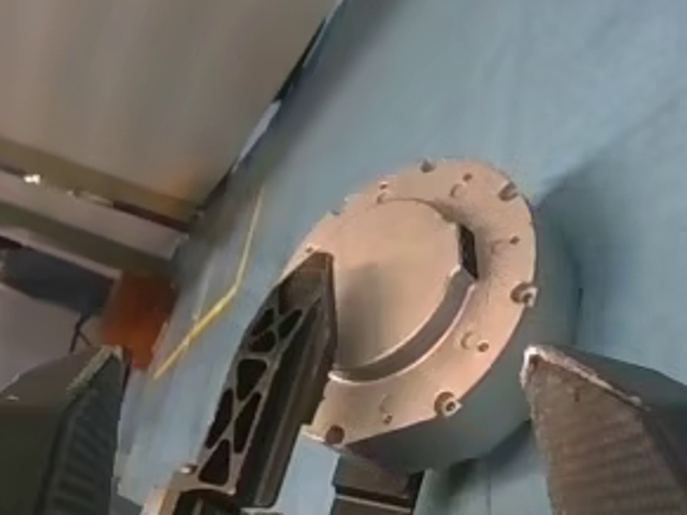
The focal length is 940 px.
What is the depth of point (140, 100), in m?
0.942
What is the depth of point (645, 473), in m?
0.078
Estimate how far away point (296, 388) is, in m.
0.257
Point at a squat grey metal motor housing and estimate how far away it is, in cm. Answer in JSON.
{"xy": [449, 279], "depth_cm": 24.9}
